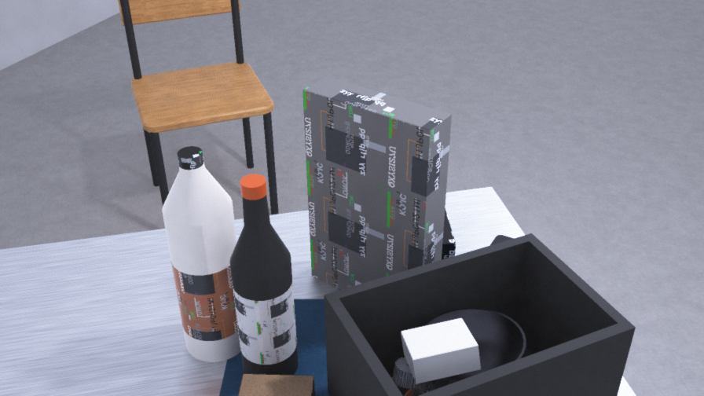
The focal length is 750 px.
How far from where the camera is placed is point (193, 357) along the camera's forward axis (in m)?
1.058

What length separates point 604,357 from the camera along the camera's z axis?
0.861m

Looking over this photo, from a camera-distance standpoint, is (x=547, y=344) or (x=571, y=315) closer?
(x=571, y=315)

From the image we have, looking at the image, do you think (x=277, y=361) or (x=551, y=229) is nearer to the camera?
(x=277, y=361)

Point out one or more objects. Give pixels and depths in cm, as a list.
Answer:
- bottle [203, 258]: 95.0 cm
- box [440, 350]: 84.0 cm

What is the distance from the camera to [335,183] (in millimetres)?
1069

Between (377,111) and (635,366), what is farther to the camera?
(635,366)

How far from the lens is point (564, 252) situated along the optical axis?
8.539 ft

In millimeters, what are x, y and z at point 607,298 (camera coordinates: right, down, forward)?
(815, 322, 2400)

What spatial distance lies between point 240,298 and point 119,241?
1.426 feet

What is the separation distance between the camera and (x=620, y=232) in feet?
8.857

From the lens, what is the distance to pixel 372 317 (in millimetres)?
942

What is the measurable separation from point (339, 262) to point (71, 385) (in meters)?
0.412

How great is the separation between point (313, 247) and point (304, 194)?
5.796 ft

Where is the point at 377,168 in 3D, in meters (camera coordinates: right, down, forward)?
(0.034, -0.039, 1.006)

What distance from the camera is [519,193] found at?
2916 millimetres

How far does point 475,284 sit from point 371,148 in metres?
0.226

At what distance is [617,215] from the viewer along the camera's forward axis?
2.786m
